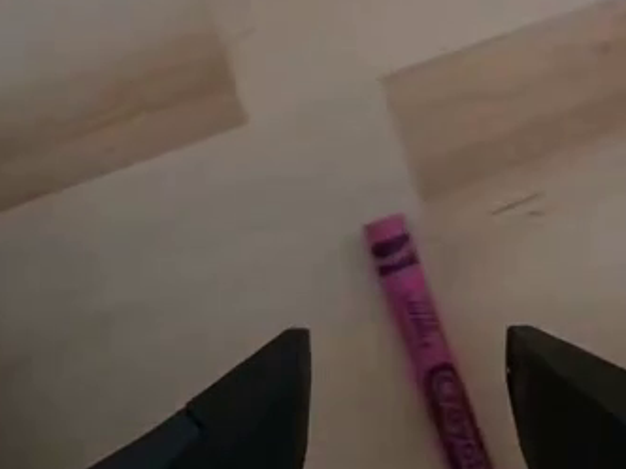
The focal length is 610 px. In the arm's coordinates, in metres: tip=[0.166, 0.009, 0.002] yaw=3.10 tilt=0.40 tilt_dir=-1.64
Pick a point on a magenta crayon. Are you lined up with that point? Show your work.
Magenta crayon: pixel (432, 379)
Where the gripper would land: (409, 342)
Error right in the image ~ 0.004 m
Error up in the image ~ -0.008 m
Image right, in the arm's axes = (cos(yaw), sin(yaw)) = (cos(3.10), sin(3.10)) = (-0.999, 0.042)
Image up, in the arm's axes = (-sin(yaw), cos(yaw)) = (-0.042, -0.999)
Move = error right * image right + error up * image up = 0.004 * (-0.999, 0.042) + (-0.008) * (-0.042, -0.999) = (-0.004, 0.008) m
Goal = tip + move = (0.166, 0.009) + (-0.004, 0.008) = (0.162, 0.017) m
Distance to move = sqrt((-0.004)**2 + 0.008**2) = 0.009 m
Lined up (within 0.02 m)? 0.009 < 0.02, so yes
